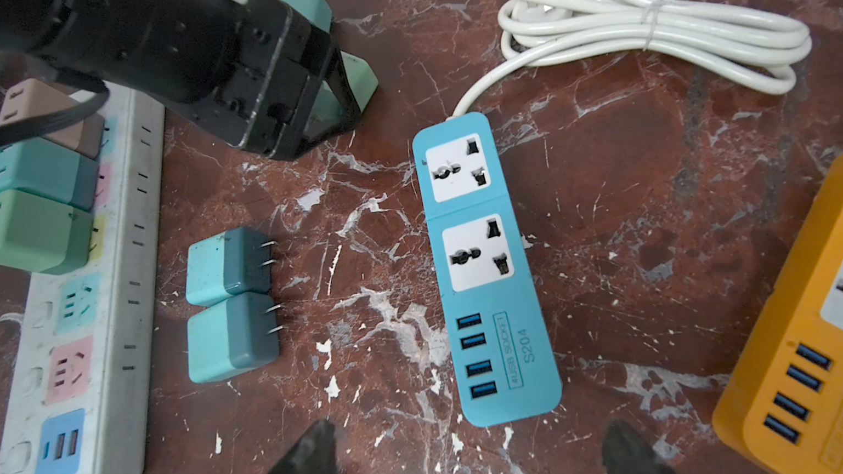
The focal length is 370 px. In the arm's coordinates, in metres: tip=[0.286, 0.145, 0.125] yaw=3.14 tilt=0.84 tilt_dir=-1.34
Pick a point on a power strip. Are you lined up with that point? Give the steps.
Power strip: at (509, 386)
Where the gripper would land if lowered vertically: (512, 406)
Offset right in the picture: about -0.001 m
Offset up in the picture: about 0.009 m
Picture right, in the arm's axes = (cos(yaw), sin(yaw)) = (cos(3.14), sin(3.14)) = (-1.000, 0.002)
Picture up, in the arm's axes = (-sin(yaw), cos(yaw)) = (-0.002, -1.000)
Move = offset right * picture right + offset up * picture up = -0.001 * (-1.000, 0.002) + 0.009 * (-0.002, -1.000) = (0.001, -0.009) m
Target = tip + move = (0.286, 0.145) + (0.001, -0.009) = (0.287, 0.136) m
Distance to move = sqrt(0.001^2 + (-0.009)^2) = 0.009 m
Lined up (within 0.02 m)? 0.009 < 0.02, so yes
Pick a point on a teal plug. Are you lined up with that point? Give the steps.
Teal plug: at (232, 334)
Where the gripper would land if lowered vertically: (512, 406)
Offset right in the picture: about -0.169 m
Offset up in the picture: about 0.033 m
Picture right, in the arm's axes = (cos(yaw), sin(yaw)) = (cos(3.14), sin(3.14)) = (-1.000, 0.002)
Picture up, in the arm's axes = (-sin(yaw), cos(yaw)) = (-0.002, -1.000)
Move = offset right * picture right + offset up * picture up = -0.169 * (-1.000, 0.002) + 0.033 * (-0.002, -1.000) = (0.169, -0.033) m
Target = tip + move = (0.286, 0.145) + (0.169, -0.033) = (0.455, 0.112) m
Distance to move = sqrt(0.169^2 + (-0.033)^2) = 0.172 m
Lined up (within 0.02 m)? 0.172 >= 0.02, so no
